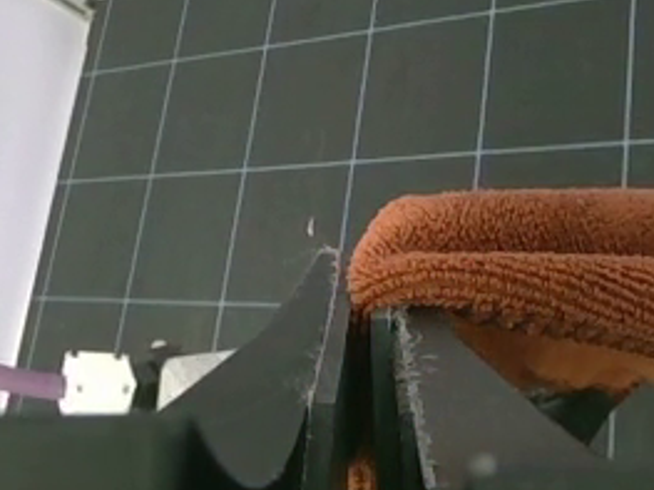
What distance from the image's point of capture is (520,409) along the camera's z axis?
8.7 centimetres

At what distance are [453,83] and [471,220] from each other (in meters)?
0.573

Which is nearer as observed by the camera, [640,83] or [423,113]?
[640,83]

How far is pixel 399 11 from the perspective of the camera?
73.8cm

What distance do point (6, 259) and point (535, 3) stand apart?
53.7cm

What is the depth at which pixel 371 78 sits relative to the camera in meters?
0.736

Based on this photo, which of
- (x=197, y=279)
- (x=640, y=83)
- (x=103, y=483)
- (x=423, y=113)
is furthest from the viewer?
(x=197, y=279)

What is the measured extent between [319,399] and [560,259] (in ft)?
0.162

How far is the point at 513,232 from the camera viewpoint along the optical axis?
0.135 m

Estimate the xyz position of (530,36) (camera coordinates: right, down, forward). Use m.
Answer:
(0.143, -0.146, 0.666)

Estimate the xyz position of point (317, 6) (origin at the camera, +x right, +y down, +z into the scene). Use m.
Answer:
(-0.007, -0.196, 0.787)

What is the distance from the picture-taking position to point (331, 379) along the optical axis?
9.4 centimetres

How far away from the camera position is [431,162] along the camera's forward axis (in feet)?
2.252

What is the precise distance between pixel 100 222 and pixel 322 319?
2.556ft

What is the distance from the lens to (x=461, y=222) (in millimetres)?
135

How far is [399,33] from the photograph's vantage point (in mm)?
733

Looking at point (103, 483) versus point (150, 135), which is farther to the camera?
point (150, 135)

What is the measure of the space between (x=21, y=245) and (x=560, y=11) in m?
0.536

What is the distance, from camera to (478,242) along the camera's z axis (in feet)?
0.435

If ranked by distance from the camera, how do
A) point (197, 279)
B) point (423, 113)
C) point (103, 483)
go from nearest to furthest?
point (103, 483), point (423, 113), point (197, 279)

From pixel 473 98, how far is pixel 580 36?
86 mm

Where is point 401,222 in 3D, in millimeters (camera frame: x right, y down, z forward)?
(11, -3, 137)
